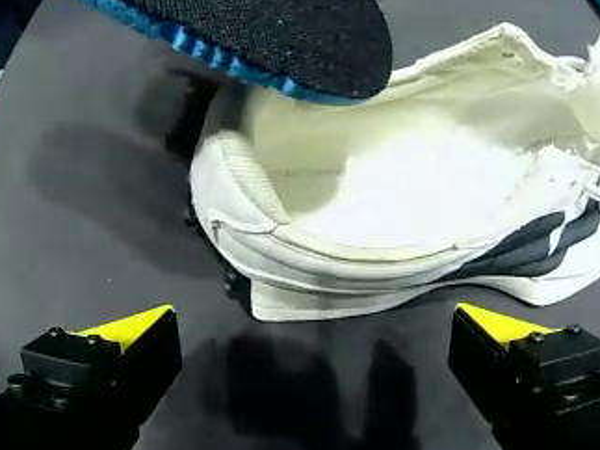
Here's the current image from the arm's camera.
depth order point <52, 12> vs point <192, 246> - farther - point <52, 12>
distance point <257, 337> to point <333, 289> - 6.9 centimetres
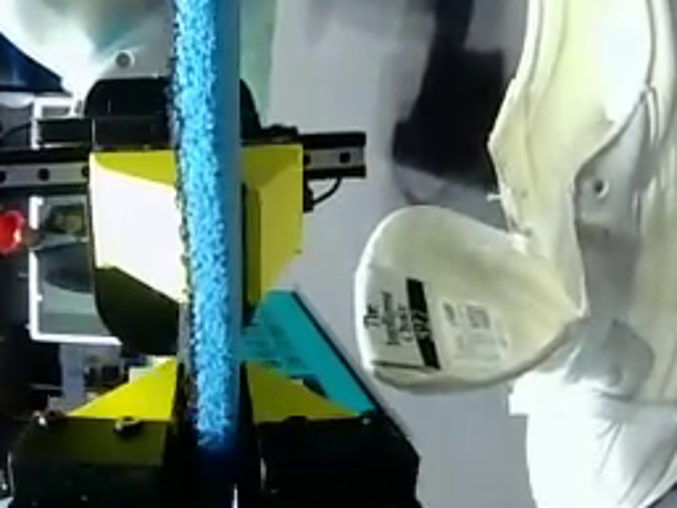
depth order point <30, 367> vs point <617, 269> - farther - point <30, 367>
distance point <67, 432> to point <625, 61> - 20.8 centimetres
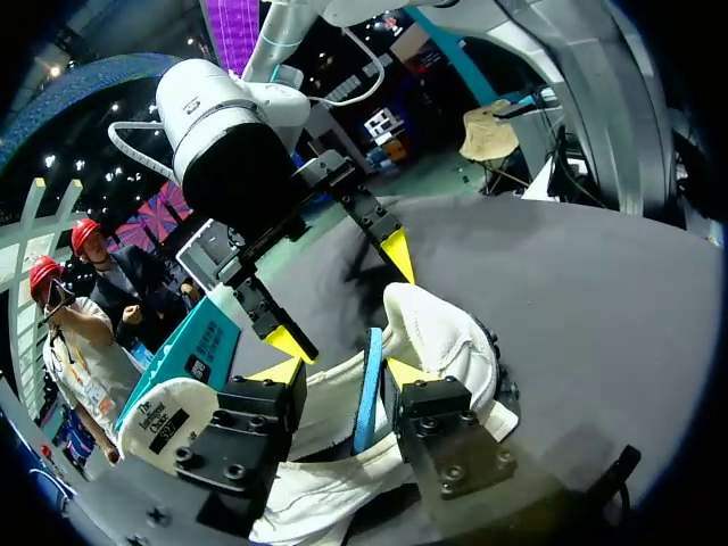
depth order point <348, 241> vs point <553, 353> - farther - point <348, 241>
distance point <271, 91> to point <348, 241> - 43.3 centimetres
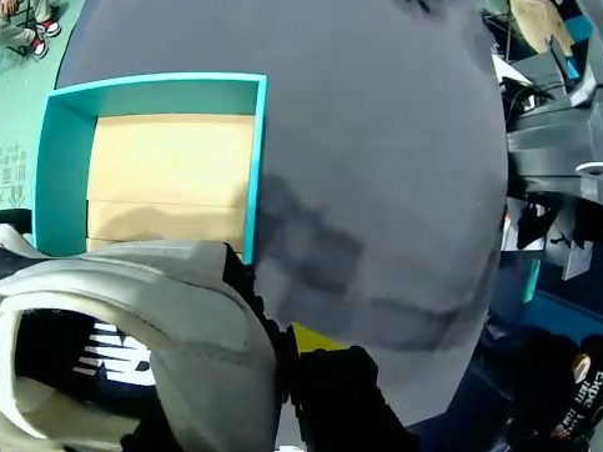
depth order point <165, 145> vs point <455, 94> - farther - point <455, 94>
distance point <285, 426> to point <78, 226> - 57.9 centimetres
